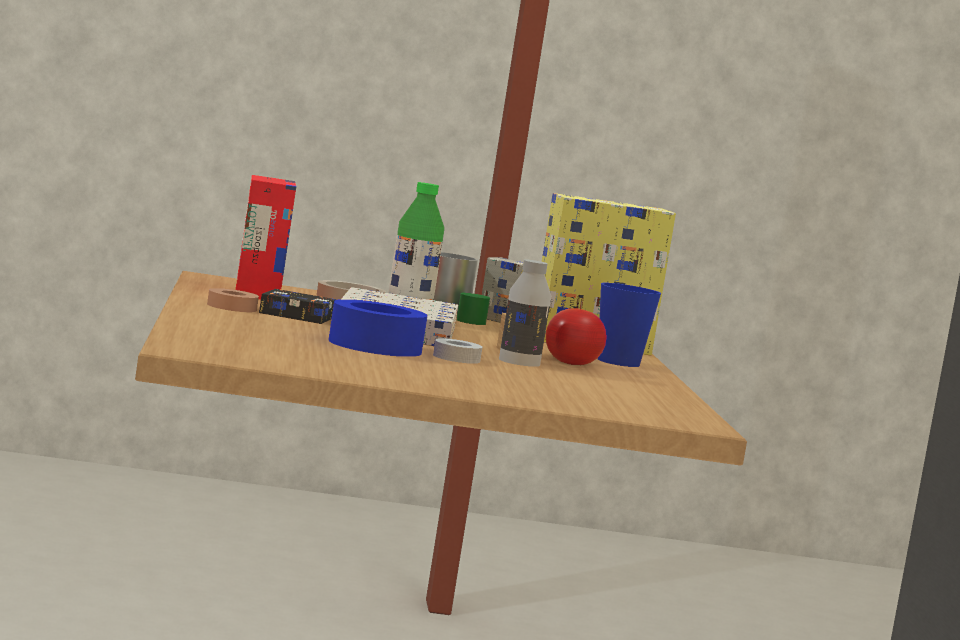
1. How far away from the viewer does the bottle @ (526, 316) sit?
[a] 0.7 m [b] 1.3 m [c] 2.5 m
c
2. How far away from the viewer does the surface at (333, 152) sit?
[a] 10.0 m [b] 5.3 m
b
3. How far away from the viewer does the cup @ (626, 322) sit?
[a] 5.1 m [b] 2.7 m [c] 18.5 m [d] 9.7 m
b
4. How far away from the viewer does the surface at (335, 25) sit?
[a] 9.1 m [b] 5.2 m
b
5. How far away from the viewer does the box @ (265, 235) sit?
[a] 0.3 m [b] 0.6 m [c] 1.3 m [d] 2.7 m
d
6. How far away from the viewer does the surface at (236, 207) sit?
[a] 5.3 m [b] 14.4 m [c] 3.2 m [d] 8.7 m
a
